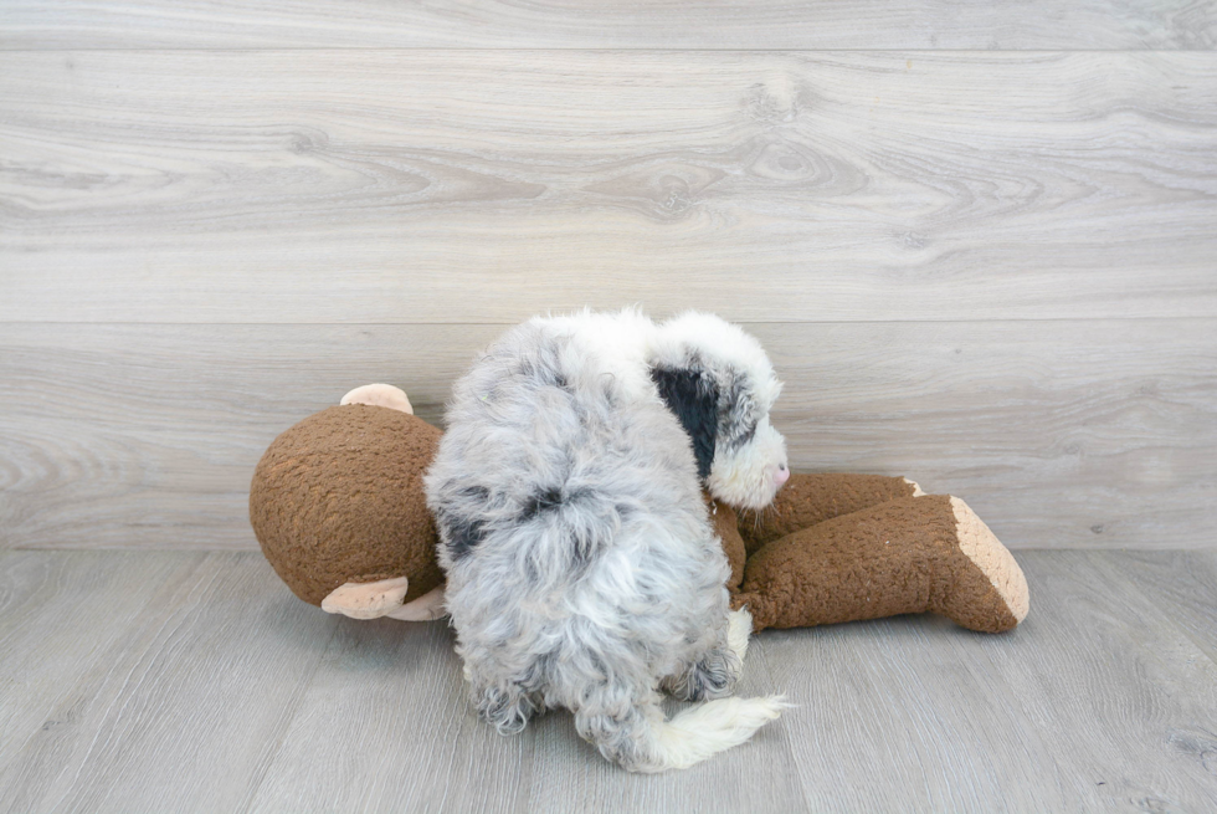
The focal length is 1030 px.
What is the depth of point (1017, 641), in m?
0.654
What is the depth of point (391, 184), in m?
0.691
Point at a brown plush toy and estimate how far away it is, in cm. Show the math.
Position in the image: (771, 552)
Edges: (250, 496), (1020, 571)
Apparent size = sqrt((1020 - 250)^2 + (571 - 496)^2) = 774 px
True size: about 48.0 cm
Distance = focal length * true size / apparent size = 1030 * 48.0 / 774 = 63.9 cm
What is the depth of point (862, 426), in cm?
73.8
